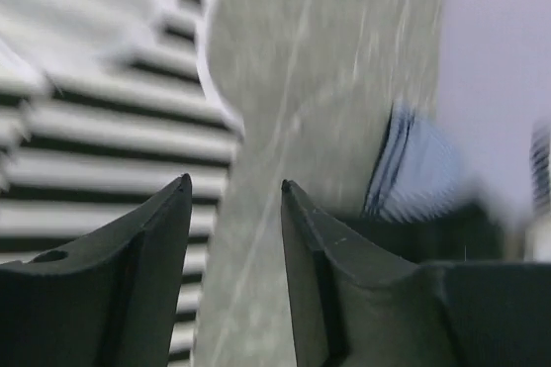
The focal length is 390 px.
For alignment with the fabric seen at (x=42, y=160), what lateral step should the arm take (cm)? Roughly 15.4 centimetres to the left for the fabric seen at (x=42, y=160).
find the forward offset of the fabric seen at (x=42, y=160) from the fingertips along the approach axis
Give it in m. 0.091 metres.
